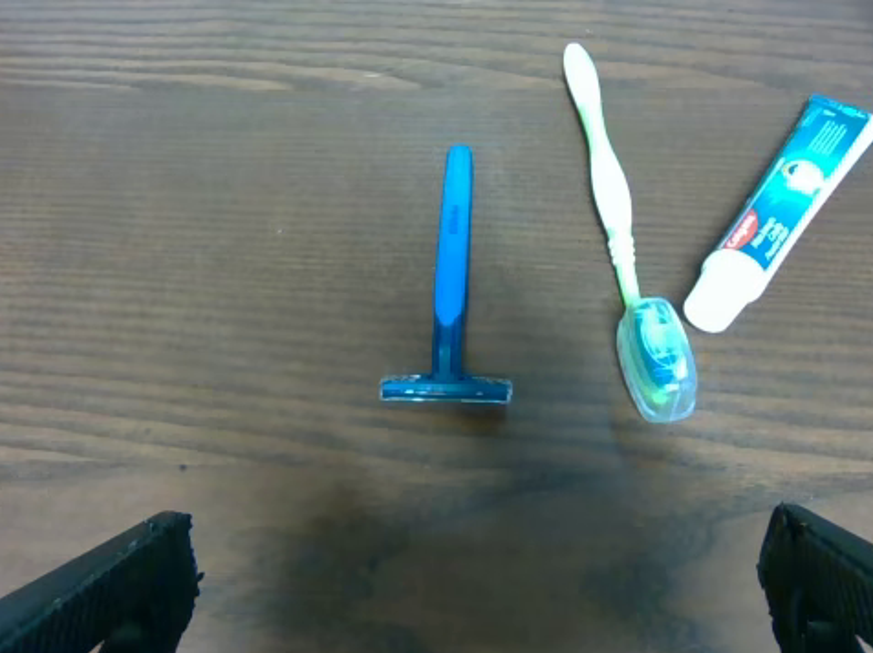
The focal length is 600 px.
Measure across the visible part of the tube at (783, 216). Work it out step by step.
Real size ≈ 2.2 cm
Edge pixels: (753, 194), (803, 231)
Apparent size = sqrt((803 - 753)^2 + (231 - 194)^2) = 62 px
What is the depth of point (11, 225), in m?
0.24
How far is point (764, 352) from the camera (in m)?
0.21
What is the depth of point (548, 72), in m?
0.28
